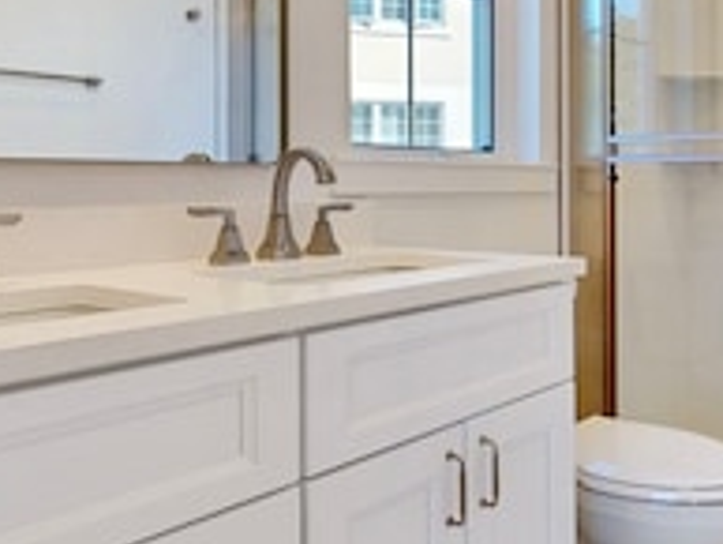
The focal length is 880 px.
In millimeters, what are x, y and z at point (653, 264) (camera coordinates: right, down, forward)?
(899, -27, 2555)

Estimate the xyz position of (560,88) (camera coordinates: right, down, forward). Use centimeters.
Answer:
(56, -50, 230)

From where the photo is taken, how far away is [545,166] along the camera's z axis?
2.26 m

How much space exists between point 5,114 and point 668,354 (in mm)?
2000

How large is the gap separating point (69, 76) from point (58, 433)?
72 cm

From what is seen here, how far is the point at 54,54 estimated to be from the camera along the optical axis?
1.40 metres

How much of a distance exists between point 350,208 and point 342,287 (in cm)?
52

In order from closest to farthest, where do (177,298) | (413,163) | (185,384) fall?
1. (185,384)
2. (177,298)
3. (413,163)

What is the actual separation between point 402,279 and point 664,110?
1.58 m

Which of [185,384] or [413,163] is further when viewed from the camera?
[413,163]

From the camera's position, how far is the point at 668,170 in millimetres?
2536

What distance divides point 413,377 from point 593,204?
135 cm

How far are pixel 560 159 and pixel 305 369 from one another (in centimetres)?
143

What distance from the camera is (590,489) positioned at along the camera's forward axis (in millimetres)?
1693

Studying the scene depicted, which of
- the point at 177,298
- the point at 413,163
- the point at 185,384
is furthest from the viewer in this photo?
the point at 413,163

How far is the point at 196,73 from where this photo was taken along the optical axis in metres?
1.56

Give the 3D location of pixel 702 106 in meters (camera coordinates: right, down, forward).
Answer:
(1.06, -0.51, 2.53)

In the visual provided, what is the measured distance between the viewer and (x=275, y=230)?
158 cm

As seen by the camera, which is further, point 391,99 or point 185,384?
point 391,99

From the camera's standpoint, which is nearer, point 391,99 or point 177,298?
point 177,298

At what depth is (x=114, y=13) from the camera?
4.81ft

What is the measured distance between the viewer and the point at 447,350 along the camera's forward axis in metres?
1.27

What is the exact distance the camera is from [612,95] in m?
2.41
